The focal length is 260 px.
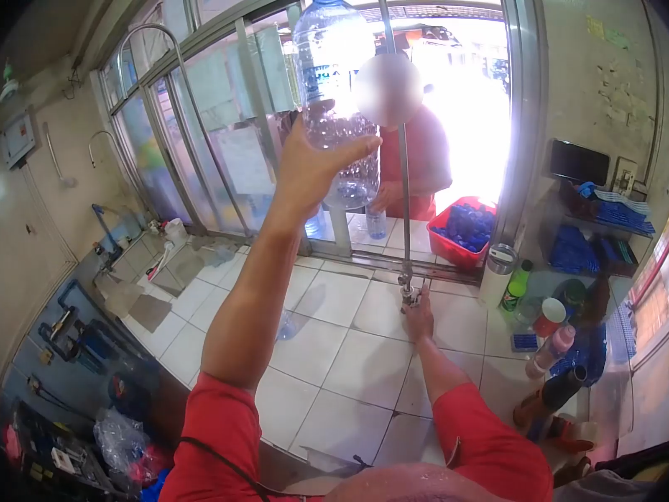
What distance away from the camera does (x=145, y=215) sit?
145.2cm

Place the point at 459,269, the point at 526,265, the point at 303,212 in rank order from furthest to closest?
the point at 459,269 → the point at 526,265 → the point at 303,212

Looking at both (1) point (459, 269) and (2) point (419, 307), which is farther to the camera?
(1) point (459, 269)

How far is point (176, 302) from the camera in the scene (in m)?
0.95

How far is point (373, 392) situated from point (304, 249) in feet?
2.04

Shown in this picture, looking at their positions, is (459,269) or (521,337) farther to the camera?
(459,269)

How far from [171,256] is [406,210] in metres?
1.30

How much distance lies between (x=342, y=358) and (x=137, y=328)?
2.945 feet

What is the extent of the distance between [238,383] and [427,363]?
44.1cm

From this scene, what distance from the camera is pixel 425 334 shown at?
616 mm

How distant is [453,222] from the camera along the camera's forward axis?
87.7 centimetres

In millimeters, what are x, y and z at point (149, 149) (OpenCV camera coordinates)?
(-1188, -639, 1227)

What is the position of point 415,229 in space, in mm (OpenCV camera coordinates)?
(340, -88, 1037)

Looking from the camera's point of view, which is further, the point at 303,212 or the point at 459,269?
the point at 459,269

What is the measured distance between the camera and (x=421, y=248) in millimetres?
918

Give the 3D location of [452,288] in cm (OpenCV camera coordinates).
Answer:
(38.3, 12.5, 77.1)

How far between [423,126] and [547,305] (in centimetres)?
78.1

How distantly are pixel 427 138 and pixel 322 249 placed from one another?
0.62m

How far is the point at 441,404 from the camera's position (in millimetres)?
374

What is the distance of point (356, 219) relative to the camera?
3.760 feet

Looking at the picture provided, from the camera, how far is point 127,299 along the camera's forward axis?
1.04m

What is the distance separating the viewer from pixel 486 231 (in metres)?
0.80

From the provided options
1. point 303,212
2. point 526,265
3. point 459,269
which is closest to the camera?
point 303,212
